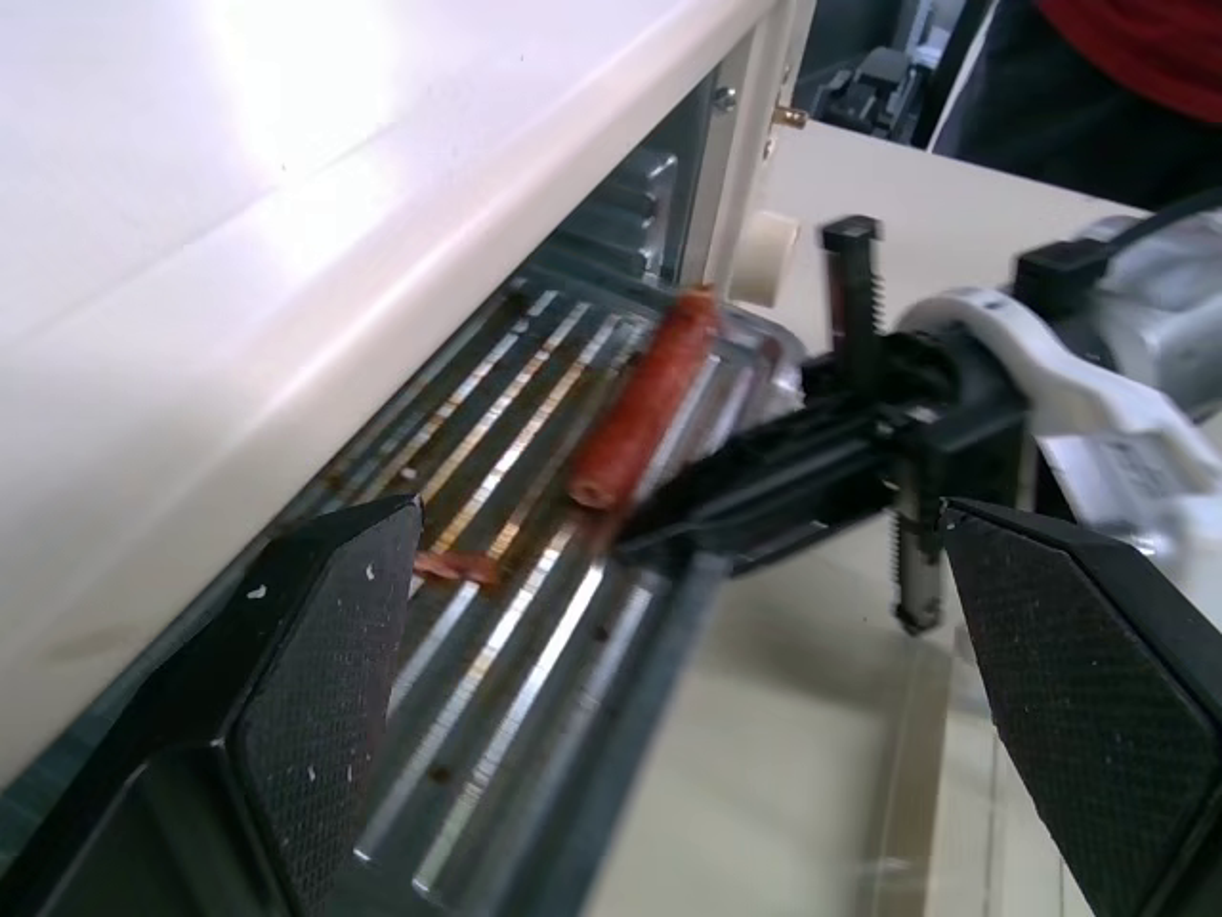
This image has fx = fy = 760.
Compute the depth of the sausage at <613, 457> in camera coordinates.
~196mm
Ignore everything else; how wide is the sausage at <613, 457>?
~16mm
